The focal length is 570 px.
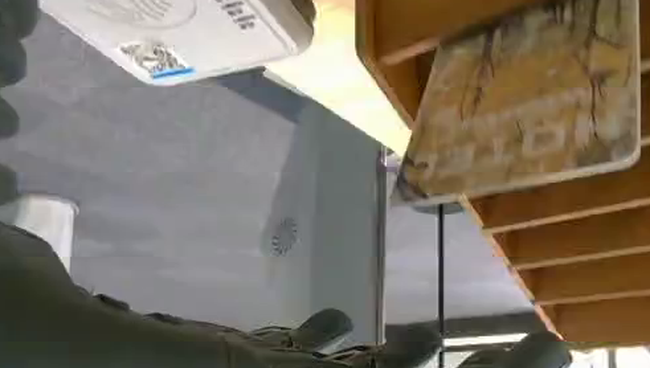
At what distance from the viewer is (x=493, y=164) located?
11.2cm

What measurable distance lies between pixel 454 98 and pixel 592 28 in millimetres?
34

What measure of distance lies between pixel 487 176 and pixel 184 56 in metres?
0.16

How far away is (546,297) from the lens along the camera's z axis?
23.1cm

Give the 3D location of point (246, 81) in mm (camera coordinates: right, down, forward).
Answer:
(-221, -298, 1741)

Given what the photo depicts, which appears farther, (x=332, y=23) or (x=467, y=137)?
(x=332, y=23)

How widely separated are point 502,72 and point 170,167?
2313 mm

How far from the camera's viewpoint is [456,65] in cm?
14.6

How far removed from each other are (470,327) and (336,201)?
13.246 feet

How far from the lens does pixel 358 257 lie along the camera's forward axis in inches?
54.64

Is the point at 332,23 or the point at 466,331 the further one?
the point at 466,331

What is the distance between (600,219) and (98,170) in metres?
2.44

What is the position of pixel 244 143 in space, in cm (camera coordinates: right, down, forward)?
(-28.2, -14.3, 213.4)

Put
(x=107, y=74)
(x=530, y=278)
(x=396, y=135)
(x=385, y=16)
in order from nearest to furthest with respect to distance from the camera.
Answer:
(x=385, y=16)
(x=530, y=278)
(x=396, y=135)
(x=107, y=74)

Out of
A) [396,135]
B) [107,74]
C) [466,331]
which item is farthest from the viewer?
[466,331]

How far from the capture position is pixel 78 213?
2.92 meters

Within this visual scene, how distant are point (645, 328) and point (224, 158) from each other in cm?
210.2

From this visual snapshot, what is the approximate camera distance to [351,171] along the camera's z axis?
1454mm

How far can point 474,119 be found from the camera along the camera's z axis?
126 mm

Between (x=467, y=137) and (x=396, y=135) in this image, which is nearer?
(x=467, y=137)

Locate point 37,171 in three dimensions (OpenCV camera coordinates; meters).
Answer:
(-1.140, -0.045, 2.463)

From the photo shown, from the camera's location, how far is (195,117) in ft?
6.42

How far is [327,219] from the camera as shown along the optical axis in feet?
4.47
